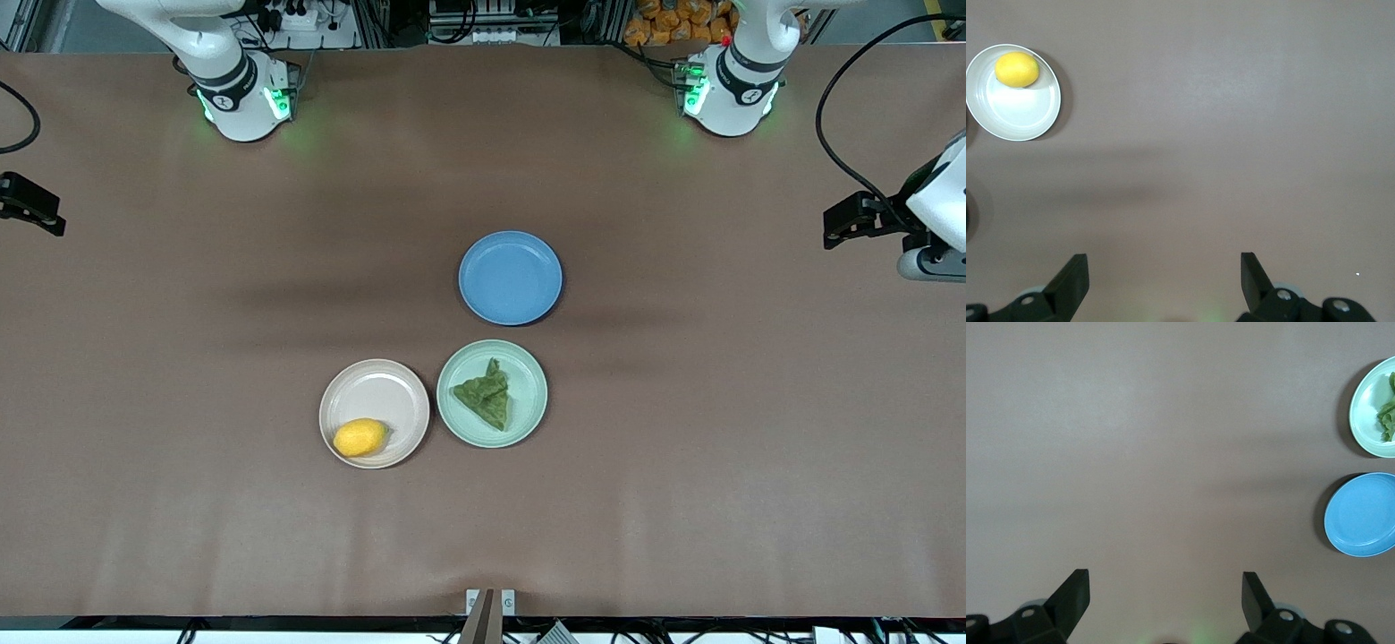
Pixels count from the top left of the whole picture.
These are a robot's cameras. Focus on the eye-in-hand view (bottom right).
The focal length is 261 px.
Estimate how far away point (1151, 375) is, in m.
0.519
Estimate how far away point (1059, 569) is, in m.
0.628
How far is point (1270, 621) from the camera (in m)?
0.103
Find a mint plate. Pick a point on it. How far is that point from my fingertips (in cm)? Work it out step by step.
Where the fingertips would meet: at (1166, 584), depth ~ 16.4 cm
Mint plate: at (1368, 409), depth ~ 52.4 cm
Forward = object depth - fingertip depth = 52.4 - 16.4 = 36.0 cm
Right of the fingertips ~ 38.9 cm
Down from the fingertips ~ -21.8 cm
Total distance = sqrt(forward**2 + right**2 + down**2) = sqrt(36.0**2 + 38.9**2 + (-21.8)**2) = 57.3 cm
